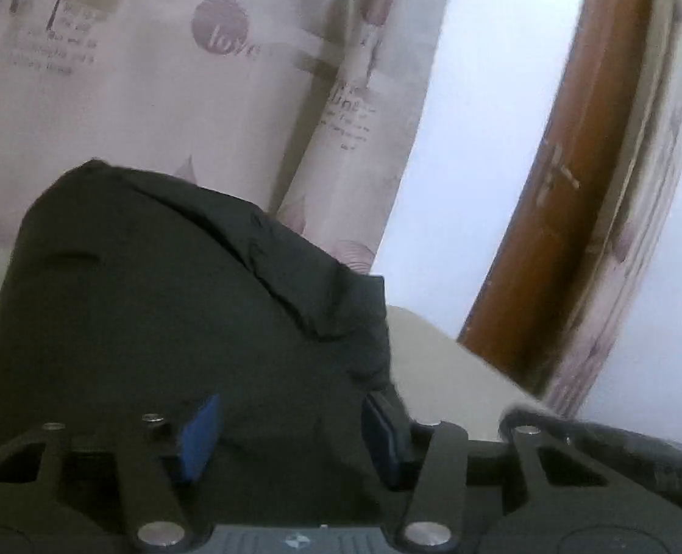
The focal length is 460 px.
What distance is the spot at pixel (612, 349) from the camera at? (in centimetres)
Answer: Its depth is about 149.6 centimeters.
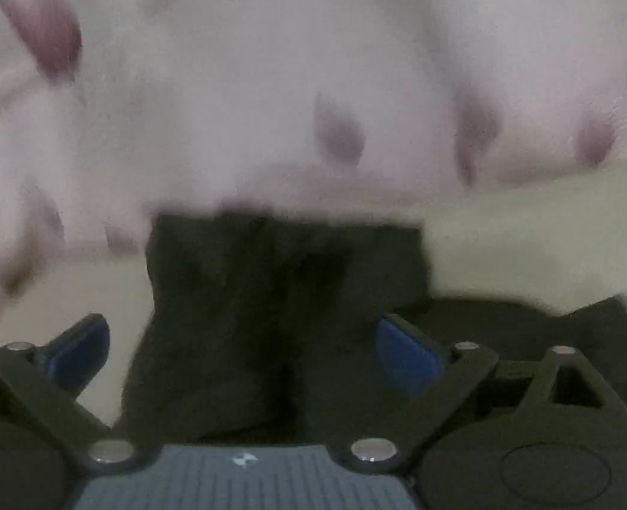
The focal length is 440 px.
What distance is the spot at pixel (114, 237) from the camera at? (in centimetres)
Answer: Its depth is about 65.3 centimeters.
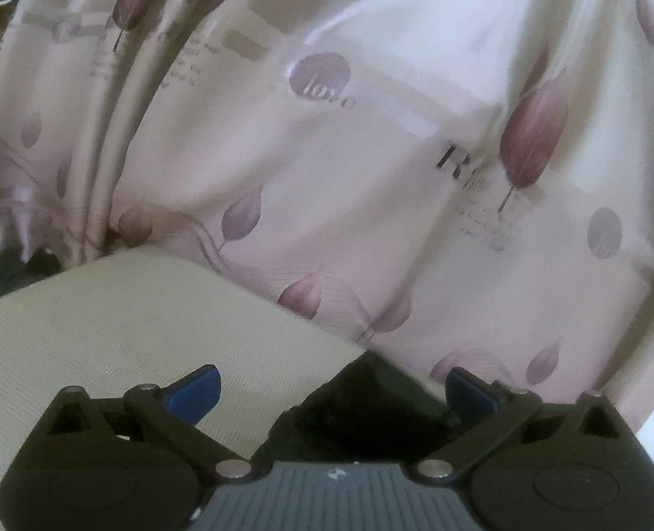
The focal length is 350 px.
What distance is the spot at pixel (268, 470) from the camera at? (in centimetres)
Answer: Its depth is about 5.7 centimeters.
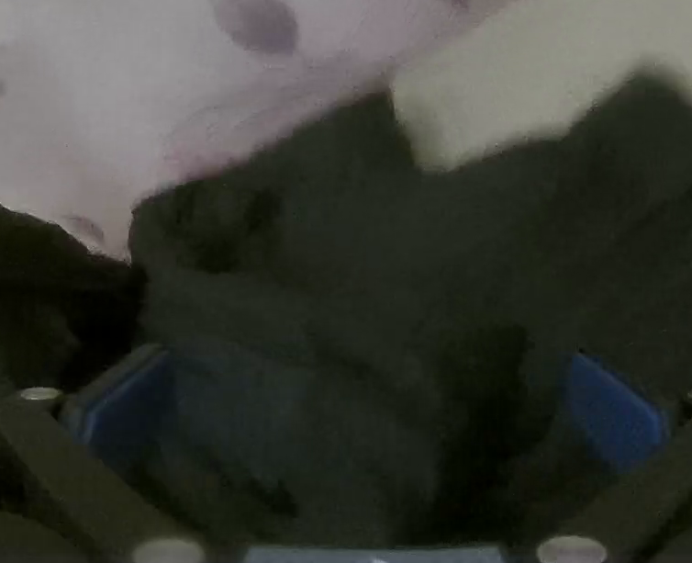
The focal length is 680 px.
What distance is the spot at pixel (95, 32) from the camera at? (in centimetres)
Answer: Its depth is about 50.7 centimeters.
